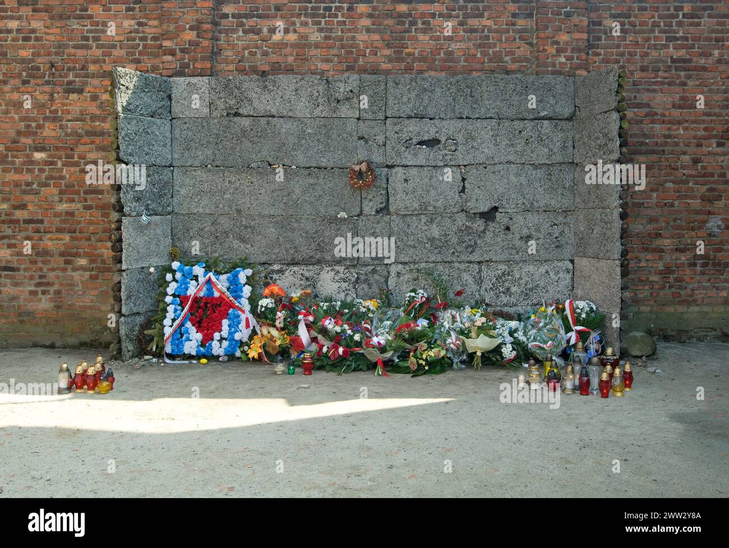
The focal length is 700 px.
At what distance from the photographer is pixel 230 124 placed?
27.9 feet

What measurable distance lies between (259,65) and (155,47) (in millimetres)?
1304

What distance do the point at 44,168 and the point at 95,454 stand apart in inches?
197

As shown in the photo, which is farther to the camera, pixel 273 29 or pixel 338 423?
pixel 273 29

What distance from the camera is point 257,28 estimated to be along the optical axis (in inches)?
337

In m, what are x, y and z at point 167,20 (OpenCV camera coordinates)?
(-2.40, -3.09, 8.48)

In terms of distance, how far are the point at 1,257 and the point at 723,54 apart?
30.8ft

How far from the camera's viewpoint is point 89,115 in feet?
28.1

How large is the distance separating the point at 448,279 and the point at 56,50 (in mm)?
5594

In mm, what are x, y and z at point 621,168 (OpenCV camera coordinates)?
(2944, -1210, 7988)

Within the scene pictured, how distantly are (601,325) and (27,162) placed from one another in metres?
7.19

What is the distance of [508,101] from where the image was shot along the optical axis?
8.52 m

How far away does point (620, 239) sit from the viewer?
25.8ft

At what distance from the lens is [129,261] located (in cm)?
789

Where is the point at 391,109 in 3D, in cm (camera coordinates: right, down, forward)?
(33, -201, 849)

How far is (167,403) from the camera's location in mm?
6246

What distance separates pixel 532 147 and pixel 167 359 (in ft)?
16.6

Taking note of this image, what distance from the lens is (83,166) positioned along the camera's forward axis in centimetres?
860

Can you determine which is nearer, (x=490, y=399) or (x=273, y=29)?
(x=490, y=399)

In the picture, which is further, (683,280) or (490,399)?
(683,280)

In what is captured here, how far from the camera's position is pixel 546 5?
8.54 m
